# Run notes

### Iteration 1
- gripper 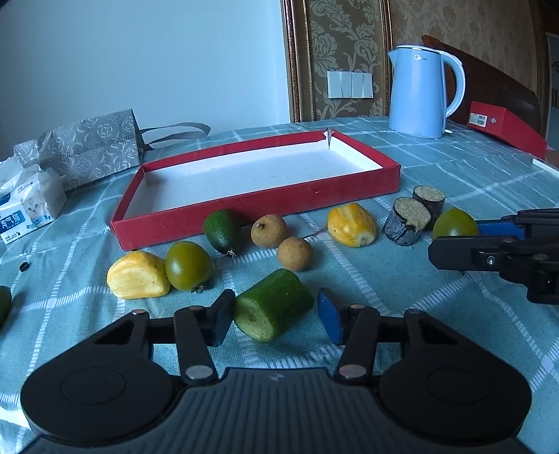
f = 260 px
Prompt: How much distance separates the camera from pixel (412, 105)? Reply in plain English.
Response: In this image, the depth of pixel (412, 105) is roughly 20.1 inches.

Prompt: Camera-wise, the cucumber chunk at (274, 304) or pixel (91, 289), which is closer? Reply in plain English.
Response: Between the cucumber chunk at (274, 304) and pixel (91, 289), the one more in the foreground is the cucumber chunk at (274, 304).

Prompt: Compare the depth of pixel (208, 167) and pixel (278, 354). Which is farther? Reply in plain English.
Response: In this photo, of pixel (208, 167) and pixel (278, 354), the more distant one is pixel (208, 167).


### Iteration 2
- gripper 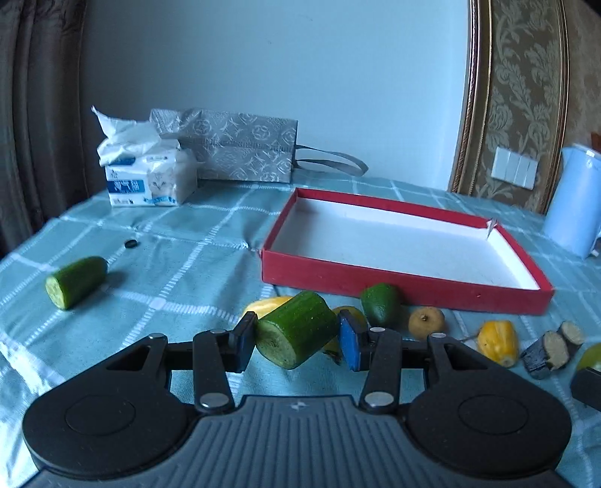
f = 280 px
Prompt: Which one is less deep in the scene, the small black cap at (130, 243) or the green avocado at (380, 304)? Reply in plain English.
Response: Of the small black cap at (130, 243) and the green avocado at (380, 304), the one in front from the camera's view is the green avocado.


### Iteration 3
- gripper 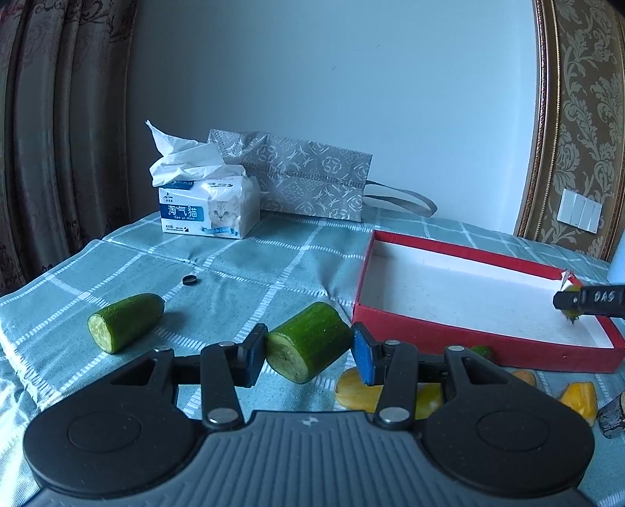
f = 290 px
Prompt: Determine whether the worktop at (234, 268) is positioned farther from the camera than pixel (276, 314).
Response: yep

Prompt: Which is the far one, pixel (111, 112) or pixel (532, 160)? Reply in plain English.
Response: Comparing pixel (532, 160) and pixel (111, 112), the more distant object is pixel (111, 112).


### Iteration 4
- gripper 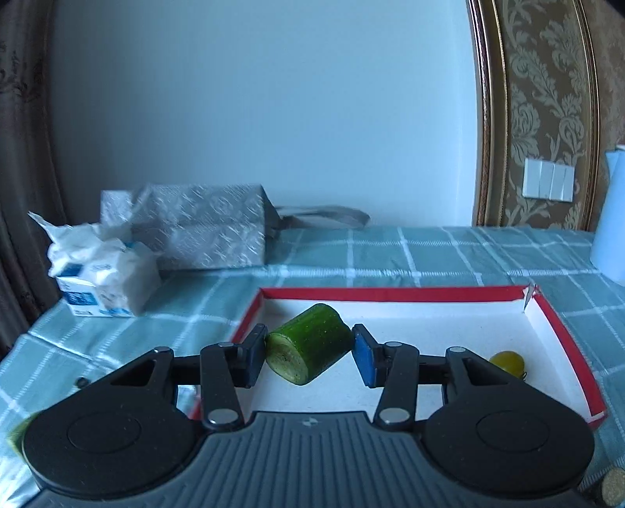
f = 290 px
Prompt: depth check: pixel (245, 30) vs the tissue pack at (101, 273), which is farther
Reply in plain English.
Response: Given pixel (245, 30) and the tissue pack at (101, 273), the farther one from the lens is pixel (245, 30).

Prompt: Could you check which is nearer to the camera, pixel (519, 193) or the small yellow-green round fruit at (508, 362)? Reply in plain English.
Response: Comparing pixel (519, 193) and the small yellow-green round fruit at (508, 362), the smaller distance from the camera belongs to the small yellow-green round fruit at (508, 362).

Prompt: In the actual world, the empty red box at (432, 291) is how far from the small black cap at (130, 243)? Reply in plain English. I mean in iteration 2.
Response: The 3D distance between the empty red box at (432, 291) and the small black cap at (130, 243) comes to 12.5 inches.


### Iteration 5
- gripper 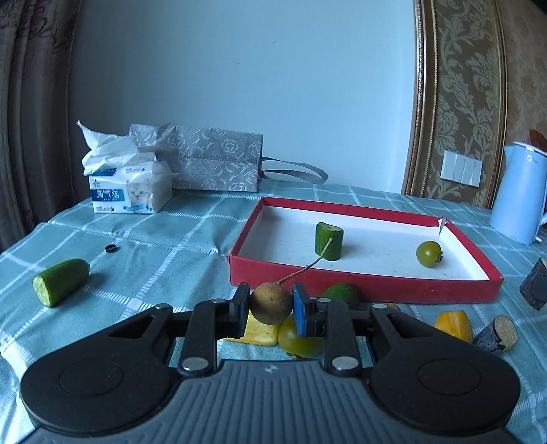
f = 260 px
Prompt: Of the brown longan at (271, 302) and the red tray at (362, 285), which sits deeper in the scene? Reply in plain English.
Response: Measured from the camera, the farther of the brown longan at (271, 302) and the red tray at (362, 285) is the red tray.

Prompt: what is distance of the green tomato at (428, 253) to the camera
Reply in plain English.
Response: The green tomato at (428, 253) sits 11.0 inches from the camera.

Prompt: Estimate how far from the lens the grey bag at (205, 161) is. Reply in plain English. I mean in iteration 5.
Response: The grey bag at (205, 161) sits 19.2 inches from the camera.


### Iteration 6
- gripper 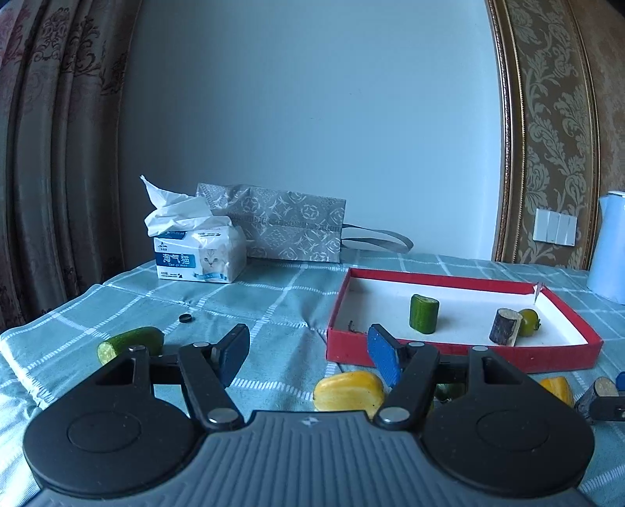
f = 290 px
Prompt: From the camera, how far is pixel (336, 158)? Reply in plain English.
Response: The picture puts pixel (336, 158) at a depth of 30.6 inches.

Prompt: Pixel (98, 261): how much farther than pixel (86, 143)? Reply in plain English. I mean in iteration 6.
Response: The offset in depth of pixel (98, 261) relative to pixel (86, 143) is 5.3 inches.

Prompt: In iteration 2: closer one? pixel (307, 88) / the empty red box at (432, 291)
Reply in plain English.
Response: Of pixel (307, 88) and the empty red box at (432, 291), the shallower in depth is the empty red box at (432, 291).

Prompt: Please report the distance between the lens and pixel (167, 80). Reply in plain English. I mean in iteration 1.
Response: Pixel (167, 80) has a depth from the camera of 24.5 inches.

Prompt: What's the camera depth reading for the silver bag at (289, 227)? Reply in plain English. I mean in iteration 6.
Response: Seen from the camera, the silver bag at (289, 227) lies at a depth of 21.1 inches.

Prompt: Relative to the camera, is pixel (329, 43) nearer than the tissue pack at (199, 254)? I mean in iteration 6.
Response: nope

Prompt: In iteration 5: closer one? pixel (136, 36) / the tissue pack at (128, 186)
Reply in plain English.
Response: Of pixel (136, 36) and the tissue pack at (128, 186), the camera is closer to the tissue pack at (128, 186).

